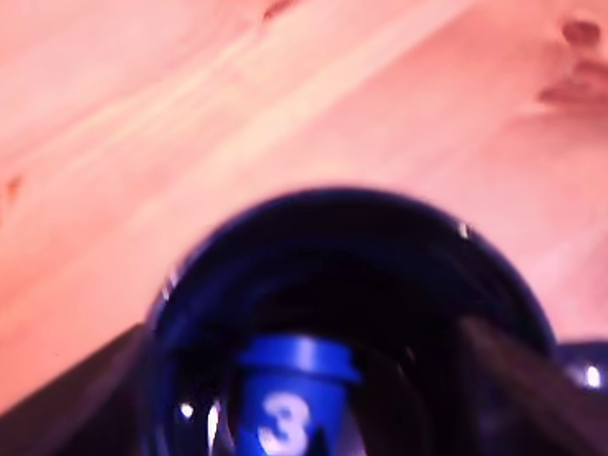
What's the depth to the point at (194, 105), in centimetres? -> The camera is 27.6 cm from the point at (194, 105).
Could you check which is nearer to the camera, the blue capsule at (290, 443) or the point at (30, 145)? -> The blue capsule at (290, 443), it seems.
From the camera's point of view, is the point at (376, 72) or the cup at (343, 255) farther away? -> My answer is the point at (376, 72).
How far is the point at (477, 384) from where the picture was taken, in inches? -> About 5.0 in from the camera.
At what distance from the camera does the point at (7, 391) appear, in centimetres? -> About 23.0 cm from the camera.
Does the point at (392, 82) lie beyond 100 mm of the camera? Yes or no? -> yes
